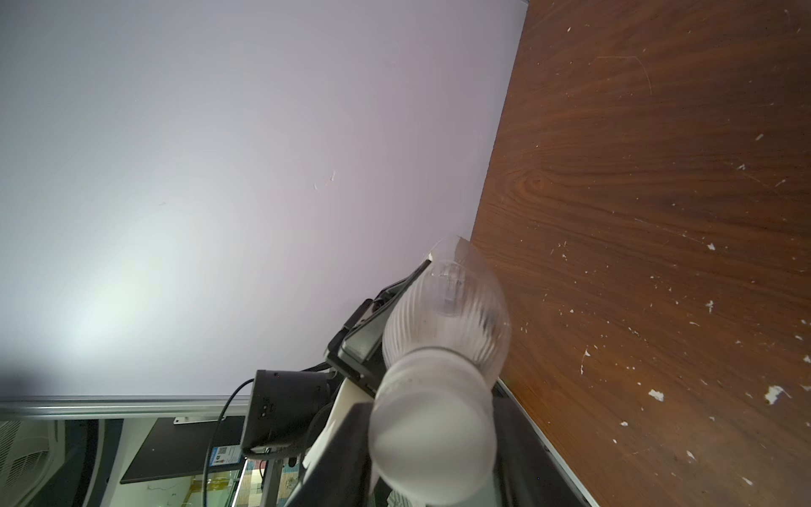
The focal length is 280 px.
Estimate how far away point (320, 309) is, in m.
0.65
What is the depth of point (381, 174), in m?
0.63
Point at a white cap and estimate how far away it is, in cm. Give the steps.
Position in the image: (432, 430)
Endpoints: (369, 426), (493, 426)
Apparent span = 493 - 369 = 124 px
Real span: about 3.4 cm
Distance = focal length * real span / apparent span = 280 * 3.4 / 124 = 7.7 cm
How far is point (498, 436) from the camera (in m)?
0.08
